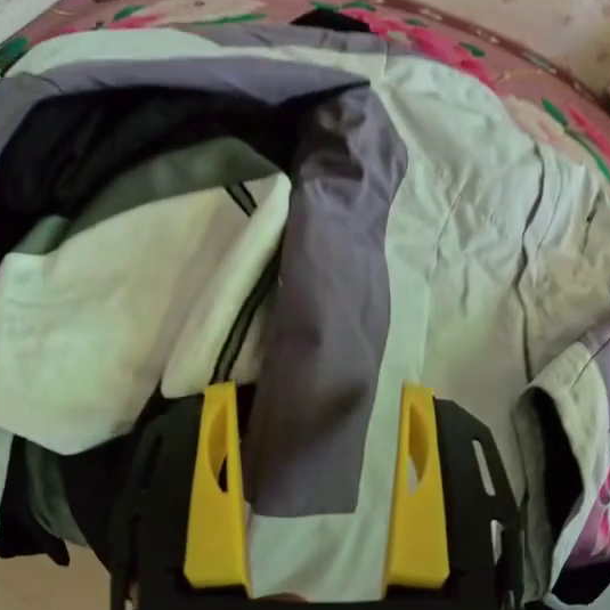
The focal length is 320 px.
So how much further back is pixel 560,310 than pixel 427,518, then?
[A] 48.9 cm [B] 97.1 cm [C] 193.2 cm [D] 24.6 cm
D
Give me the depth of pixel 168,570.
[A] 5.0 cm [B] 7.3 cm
A
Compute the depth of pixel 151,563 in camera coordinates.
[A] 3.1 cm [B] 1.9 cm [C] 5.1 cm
C
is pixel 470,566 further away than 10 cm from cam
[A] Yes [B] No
B
